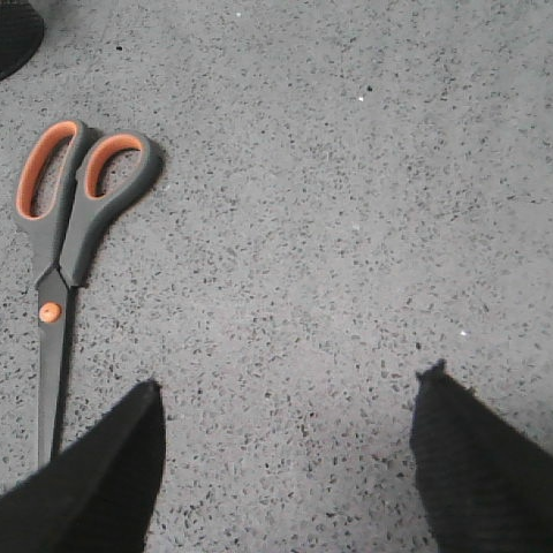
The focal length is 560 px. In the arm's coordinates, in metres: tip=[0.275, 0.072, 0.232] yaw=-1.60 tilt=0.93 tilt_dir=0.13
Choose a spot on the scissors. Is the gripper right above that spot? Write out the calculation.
Scissors: at (66, 233)
Where the gripper would land: (360, 504)
Error right in the image ~ -0.139 m
Error up in the image ~ 0.136 m
Image right, in the arm's axes = (cos(yaw), sin(yaw)) = (cos(-1.60), sin(-1.60)) = (-0.029, -1.000)
Image up, in the arm's axes = (-sin(yaw), cos(yaw)) = (1.000, -0.029)
Move = error right * image right + error up * image up = -0.139 * (-0.029, -1.000) + 0.136 * (1.000, -0.029) = (0.140, 0.135) m
Goal = tip + move = (0.275, 0.072) + (0.140, 0.135) = (0.415, 0.207) m
Distance to move = sqrt(0.140**2 + 0.135**2) = 0.194 m
Lined up (within 0.02 m)? 0.194 >= 0.02, so no
